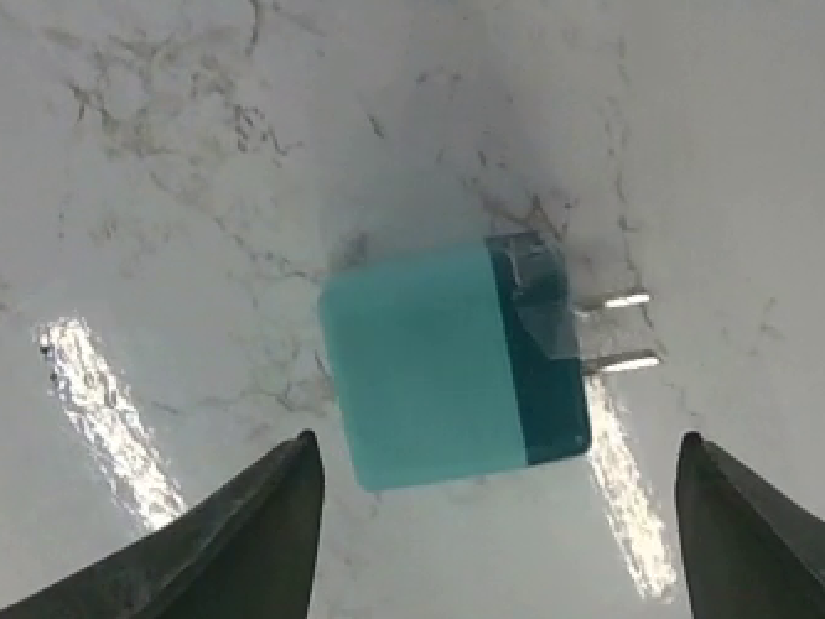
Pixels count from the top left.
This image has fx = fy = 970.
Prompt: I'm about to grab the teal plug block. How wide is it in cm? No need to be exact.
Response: About 4cm.

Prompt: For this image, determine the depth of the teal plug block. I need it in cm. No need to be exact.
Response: About 17cm.

